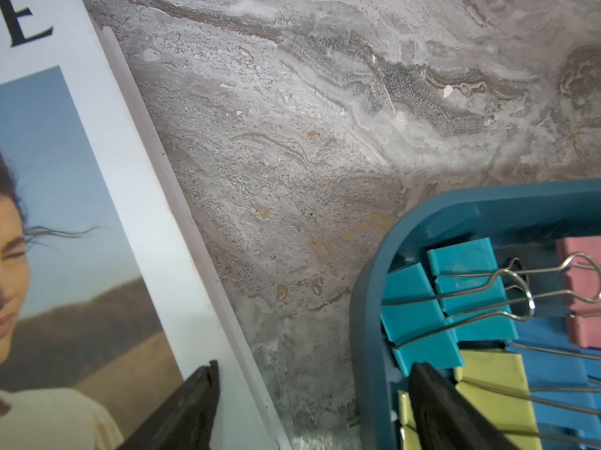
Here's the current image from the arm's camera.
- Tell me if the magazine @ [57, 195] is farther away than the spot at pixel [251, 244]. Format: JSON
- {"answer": false}
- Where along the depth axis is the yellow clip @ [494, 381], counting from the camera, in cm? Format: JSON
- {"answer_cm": 12.2}
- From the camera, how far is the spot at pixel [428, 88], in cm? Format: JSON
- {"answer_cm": 18.2}
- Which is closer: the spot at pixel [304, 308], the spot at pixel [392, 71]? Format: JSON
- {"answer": "spot at pixel [304, 308]"}
